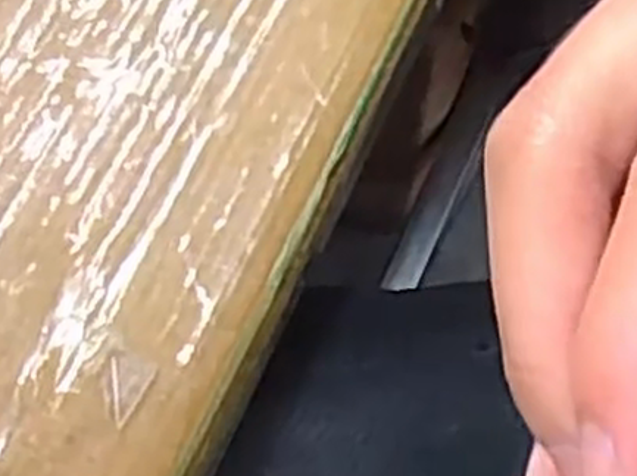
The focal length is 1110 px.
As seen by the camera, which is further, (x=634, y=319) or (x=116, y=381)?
(x=116, y=381)

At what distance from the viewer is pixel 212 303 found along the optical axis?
0.215 m

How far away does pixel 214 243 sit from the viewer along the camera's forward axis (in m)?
0.218

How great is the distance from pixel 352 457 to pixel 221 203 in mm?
163

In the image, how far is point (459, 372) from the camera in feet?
1.260

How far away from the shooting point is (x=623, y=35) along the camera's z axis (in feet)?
0.439

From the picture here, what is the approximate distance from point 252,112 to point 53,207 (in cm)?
4.4

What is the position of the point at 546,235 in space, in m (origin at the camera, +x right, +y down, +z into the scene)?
(0.027, 0.000, 0.130)

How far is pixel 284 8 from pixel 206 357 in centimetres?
7.8

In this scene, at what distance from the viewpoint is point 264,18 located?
23.6 centimetres

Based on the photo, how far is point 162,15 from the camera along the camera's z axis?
235mm

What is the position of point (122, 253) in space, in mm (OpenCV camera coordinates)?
(-38, 3, 216)

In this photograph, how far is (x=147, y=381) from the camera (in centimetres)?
20.8

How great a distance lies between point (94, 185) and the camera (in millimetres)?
220

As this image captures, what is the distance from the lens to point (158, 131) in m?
0.226

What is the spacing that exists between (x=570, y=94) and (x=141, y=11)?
12.7cm

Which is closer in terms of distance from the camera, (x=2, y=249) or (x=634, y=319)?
(x=634, y=319)

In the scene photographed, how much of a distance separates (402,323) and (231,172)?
0.193 m

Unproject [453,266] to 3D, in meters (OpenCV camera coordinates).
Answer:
(0.137, 0.029, 1.117)
